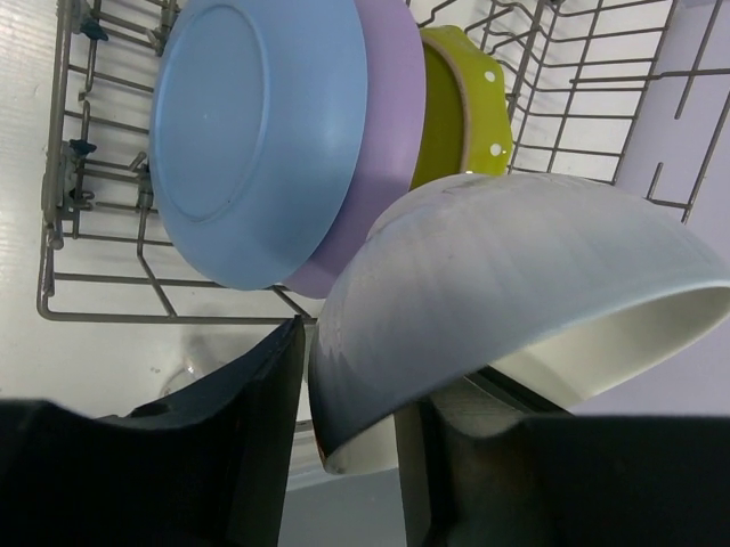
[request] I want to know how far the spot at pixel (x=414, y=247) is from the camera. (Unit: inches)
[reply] 4.0 inches, roughly.
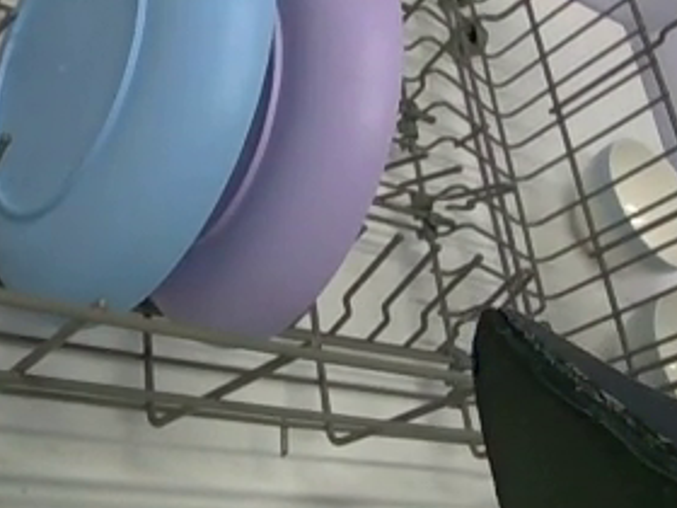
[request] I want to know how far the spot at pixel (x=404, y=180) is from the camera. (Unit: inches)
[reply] 27.5 inches, roughly.
